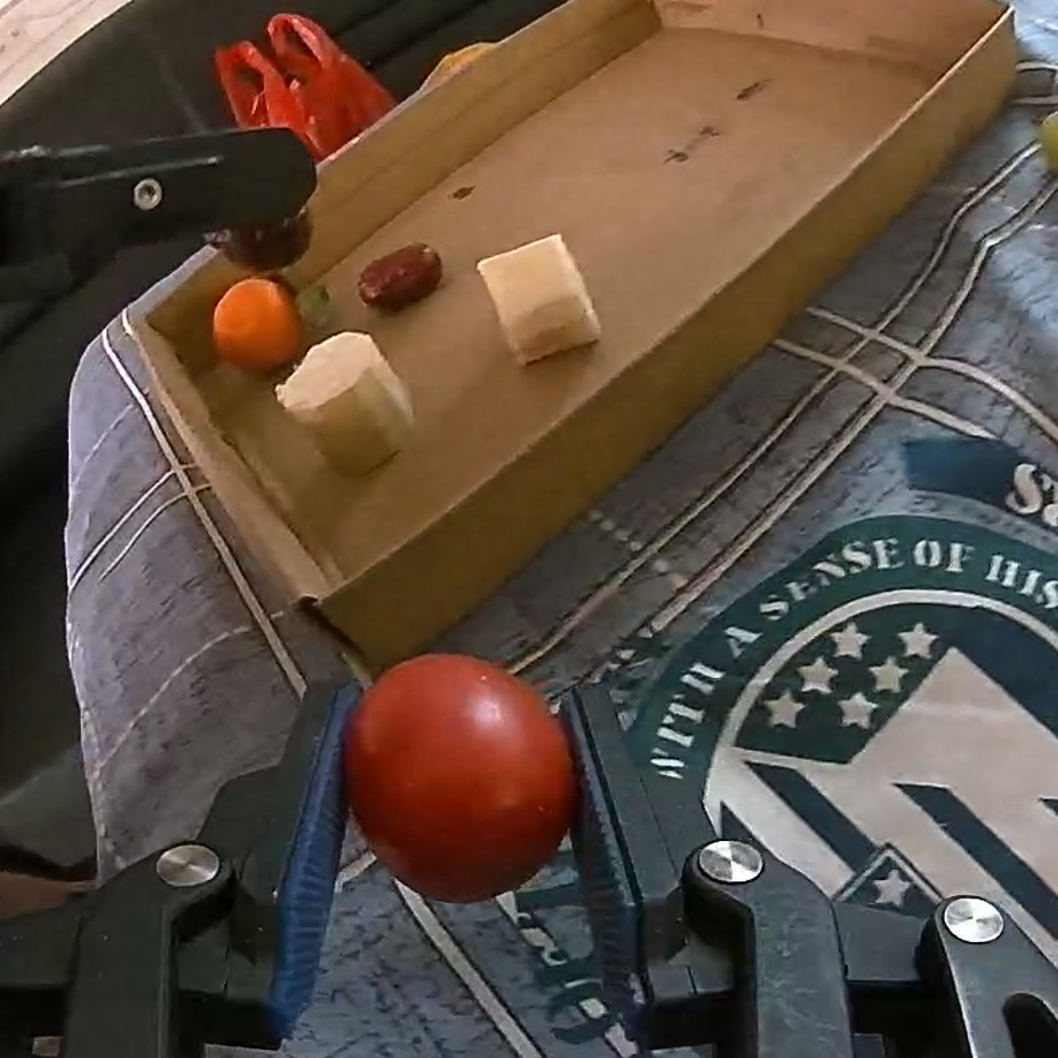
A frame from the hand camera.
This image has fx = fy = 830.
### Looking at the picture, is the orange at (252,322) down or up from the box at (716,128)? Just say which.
Down

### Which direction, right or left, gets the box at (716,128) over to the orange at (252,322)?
Left

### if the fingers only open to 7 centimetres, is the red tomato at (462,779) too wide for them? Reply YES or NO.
NO

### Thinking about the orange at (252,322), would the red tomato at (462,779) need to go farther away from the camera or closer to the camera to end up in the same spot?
Farther

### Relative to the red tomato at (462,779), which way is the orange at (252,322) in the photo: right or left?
Left

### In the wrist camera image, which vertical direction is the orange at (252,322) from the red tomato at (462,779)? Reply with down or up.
Up

